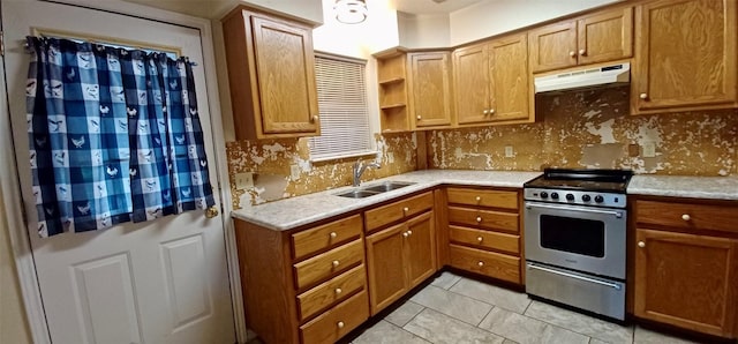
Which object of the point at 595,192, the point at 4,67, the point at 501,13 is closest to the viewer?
the point at 4,67

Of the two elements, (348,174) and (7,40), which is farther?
(348,174)

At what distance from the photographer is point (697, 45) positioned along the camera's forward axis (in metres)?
1.97

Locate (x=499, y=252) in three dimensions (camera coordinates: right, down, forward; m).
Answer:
(1.06, 0.65, 2.58)

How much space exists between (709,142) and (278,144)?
3.01 meters

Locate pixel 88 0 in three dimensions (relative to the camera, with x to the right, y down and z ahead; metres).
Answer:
(-1.38, -0.84, 1.56)

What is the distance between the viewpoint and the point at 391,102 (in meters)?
3.23

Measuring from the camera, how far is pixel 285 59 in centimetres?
202

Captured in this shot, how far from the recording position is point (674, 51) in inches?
80.0

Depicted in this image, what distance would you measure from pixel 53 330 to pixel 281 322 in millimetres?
1045

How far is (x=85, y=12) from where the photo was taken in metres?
1.56

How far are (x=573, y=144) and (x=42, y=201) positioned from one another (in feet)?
11.4

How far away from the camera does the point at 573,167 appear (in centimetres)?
271

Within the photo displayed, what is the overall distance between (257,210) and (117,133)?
2.78 feet

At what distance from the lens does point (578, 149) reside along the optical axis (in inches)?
105

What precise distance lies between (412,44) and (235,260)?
2.35 metres

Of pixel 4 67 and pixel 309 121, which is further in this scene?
pixel 309 121

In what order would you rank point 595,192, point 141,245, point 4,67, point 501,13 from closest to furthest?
1. point 4,67
2. point 141,245
3. point 595,192
4. point 501,13

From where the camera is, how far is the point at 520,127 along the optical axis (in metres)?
2.96

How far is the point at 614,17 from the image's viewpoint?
220cm

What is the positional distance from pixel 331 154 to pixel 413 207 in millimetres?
851

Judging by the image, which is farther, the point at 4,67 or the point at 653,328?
the point at 653,328

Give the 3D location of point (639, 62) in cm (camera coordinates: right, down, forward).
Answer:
(182, -73, 214)
